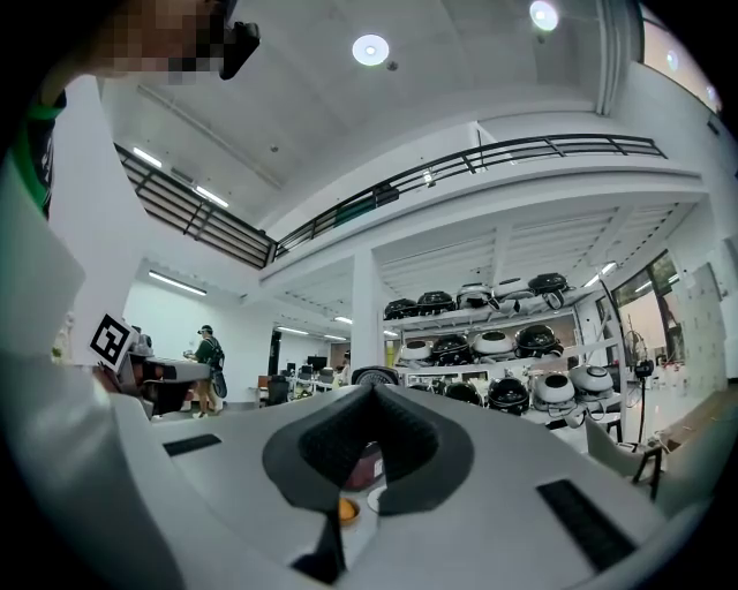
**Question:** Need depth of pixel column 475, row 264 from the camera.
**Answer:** The camera is 255.2 centimetres from pixel column 475, row 264.

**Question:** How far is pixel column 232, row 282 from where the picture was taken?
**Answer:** That's 302.6 centimetres.

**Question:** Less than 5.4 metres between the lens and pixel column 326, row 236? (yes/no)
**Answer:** yes

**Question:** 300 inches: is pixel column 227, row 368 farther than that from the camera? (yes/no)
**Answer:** no

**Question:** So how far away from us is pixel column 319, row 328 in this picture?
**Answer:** 639.1 centimetres or so.

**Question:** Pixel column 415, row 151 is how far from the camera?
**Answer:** Around 369.5 centimetres.

